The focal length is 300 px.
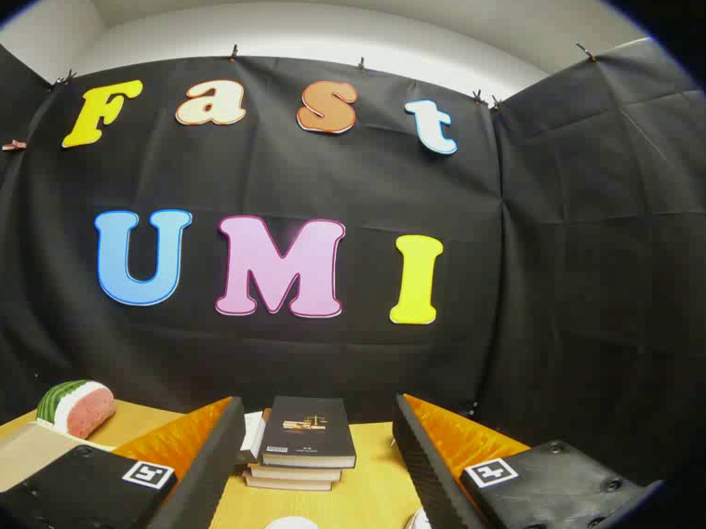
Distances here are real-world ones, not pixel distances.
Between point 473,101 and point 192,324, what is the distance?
1.593 meters

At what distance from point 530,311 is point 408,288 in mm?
482

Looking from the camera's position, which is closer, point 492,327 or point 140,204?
point 140,204

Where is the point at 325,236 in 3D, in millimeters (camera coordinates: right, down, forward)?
(-86, -100, 942)

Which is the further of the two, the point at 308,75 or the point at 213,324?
the point at 308,75

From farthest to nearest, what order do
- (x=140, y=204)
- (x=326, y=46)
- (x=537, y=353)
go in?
(x=326, y=46)
(x=537, y=353)
(x=140, y=204)

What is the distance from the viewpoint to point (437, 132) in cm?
110.2

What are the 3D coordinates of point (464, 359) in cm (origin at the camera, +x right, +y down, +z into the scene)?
(43.1, 40.5, 105.5)

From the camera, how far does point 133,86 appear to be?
769 mm

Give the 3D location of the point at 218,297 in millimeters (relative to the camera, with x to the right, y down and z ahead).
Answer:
(-403, 114, 848)

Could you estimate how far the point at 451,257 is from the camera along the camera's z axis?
41.84 inches

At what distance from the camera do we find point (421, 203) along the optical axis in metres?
1.047

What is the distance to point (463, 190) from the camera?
1.107 m

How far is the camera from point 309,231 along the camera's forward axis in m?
0.930

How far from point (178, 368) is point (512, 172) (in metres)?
1.517

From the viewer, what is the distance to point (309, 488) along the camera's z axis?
1.391 ft

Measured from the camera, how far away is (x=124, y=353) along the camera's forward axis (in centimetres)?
74.5

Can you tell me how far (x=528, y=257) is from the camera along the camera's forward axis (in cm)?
102.7

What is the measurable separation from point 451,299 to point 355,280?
368 millimetres

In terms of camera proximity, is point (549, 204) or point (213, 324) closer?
point (213, 324)

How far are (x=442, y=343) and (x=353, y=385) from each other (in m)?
0.357

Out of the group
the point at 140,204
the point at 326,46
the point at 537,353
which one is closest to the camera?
the point at 140,204

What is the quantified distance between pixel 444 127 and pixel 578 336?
1.031 metres
